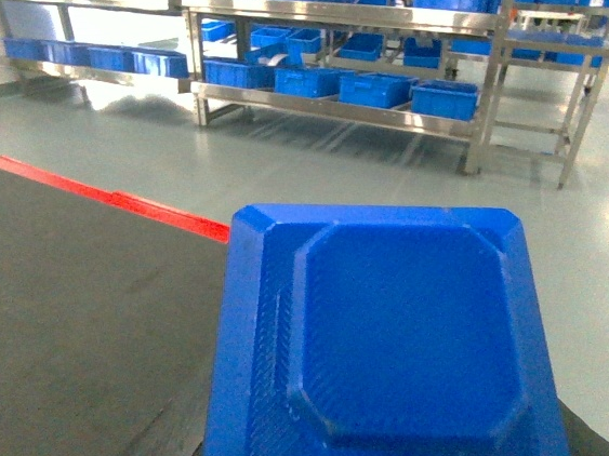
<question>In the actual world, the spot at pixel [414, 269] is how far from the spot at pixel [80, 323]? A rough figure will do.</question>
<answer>16 inches</answer>
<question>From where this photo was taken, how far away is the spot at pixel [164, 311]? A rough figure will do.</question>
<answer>16 inches</answer>
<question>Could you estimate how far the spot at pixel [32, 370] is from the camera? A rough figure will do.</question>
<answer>14 inches</answer>
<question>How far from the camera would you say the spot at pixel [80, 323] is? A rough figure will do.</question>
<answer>16 inches</answer>
